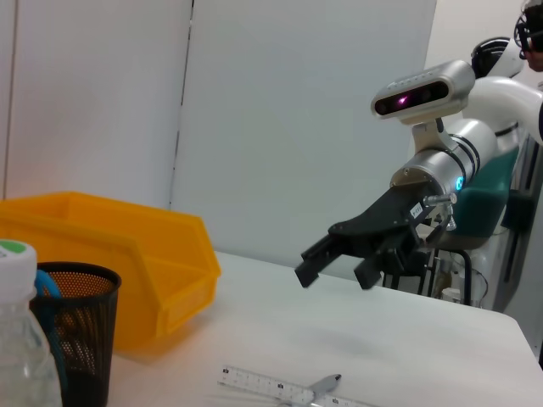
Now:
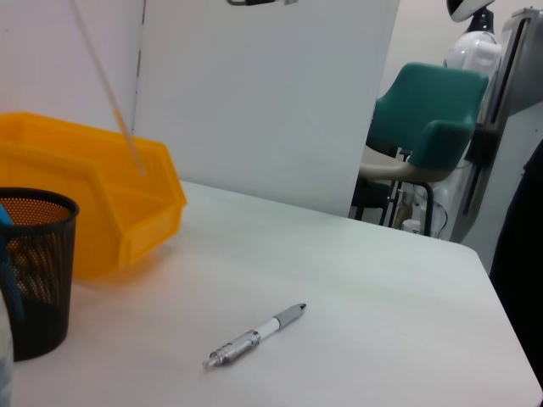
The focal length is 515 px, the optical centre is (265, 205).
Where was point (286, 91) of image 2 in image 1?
[316, 163]
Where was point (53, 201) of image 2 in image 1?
[98, 273]
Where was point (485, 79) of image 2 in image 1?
[515, 148]
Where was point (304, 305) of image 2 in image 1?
[339, 376]
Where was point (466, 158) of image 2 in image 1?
[502, 225]
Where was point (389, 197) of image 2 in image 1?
[427, 265]
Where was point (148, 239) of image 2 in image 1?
[185, 309]
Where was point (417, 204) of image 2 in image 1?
[456, 272]
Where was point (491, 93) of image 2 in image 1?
[523, 161]
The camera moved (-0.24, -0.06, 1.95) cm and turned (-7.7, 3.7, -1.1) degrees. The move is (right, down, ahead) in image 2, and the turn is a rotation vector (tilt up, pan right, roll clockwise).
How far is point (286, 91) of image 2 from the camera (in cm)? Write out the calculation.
Same point in image 1: (316, 163)
Lens distortion: small
With the camera's turn undone = (316, 163) rotated by (7.7, -3.7, 1.1) degrees = (285, 93)
Parallax in y = 93 - 91 = 2 px, too small to triangulate
Depth by eye ~ 85.1 cm
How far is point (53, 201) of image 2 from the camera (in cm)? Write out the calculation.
Same point in image 1: (98, 273)
Lens distortion: small
With the camera's turn undone = (98, 273) rotated by (7.7, -3.7, 1.1) degrees = (61, 201)
Parallax in x = 61 - 53 = 8 px, too small to triangulate
Depth by eye ~ 40.5 cm
